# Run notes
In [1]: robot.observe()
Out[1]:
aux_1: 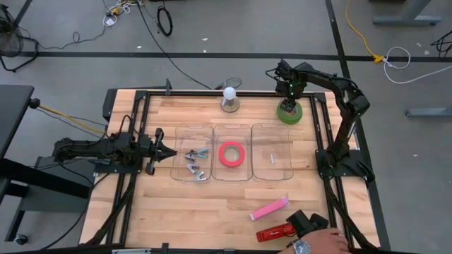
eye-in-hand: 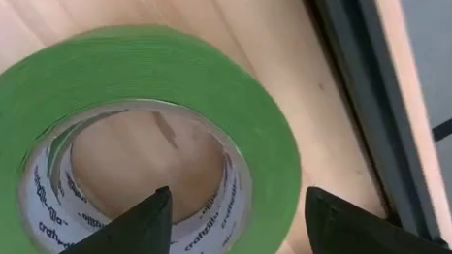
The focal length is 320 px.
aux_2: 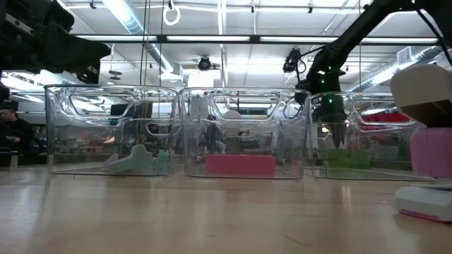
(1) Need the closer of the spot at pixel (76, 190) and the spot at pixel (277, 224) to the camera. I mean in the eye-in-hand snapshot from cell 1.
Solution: the spot at pixel (277, 224)
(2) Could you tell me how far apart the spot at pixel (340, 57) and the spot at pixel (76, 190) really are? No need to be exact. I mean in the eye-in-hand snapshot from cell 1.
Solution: 138 mm
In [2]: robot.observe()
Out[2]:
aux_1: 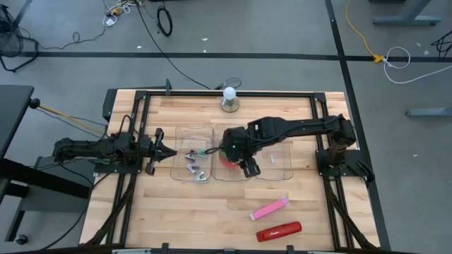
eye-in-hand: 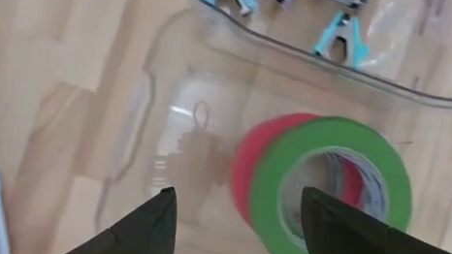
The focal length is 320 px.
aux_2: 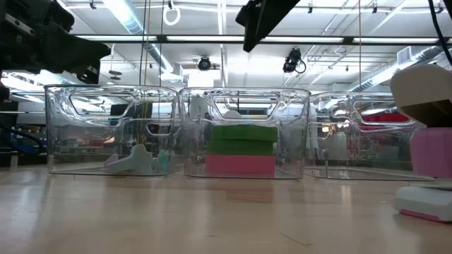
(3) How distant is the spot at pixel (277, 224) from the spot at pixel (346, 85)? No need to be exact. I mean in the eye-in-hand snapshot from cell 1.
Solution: 77 mm
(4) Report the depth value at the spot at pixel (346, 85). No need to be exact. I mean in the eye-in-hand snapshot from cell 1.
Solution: 157 mm
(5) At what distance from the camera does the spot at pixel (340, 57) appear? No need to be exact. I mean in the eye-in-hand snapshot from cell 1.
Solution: 140 mm
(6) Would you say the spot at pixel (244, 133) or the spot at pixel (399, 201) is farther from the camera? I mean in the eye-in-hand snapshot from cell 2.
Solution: the spot at pixel (244, 133)
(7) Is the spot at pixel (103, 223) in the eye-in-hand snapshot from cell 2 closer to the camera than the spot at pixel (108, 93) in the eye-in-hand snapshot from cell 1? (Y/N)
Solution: N
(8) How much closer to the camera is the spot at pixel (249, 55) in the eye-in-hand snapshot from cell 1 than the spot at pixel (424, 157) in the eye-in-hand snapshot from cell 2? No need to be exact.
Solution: 175 mm
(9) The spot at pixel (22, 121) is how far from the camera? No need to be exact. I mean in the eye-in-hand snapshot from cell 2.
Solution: 284 mm
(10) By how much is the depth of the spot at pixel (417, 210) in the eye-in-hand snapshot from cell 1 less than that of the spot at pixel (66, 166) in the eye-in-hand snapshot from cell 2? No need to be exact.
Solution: 103 mm
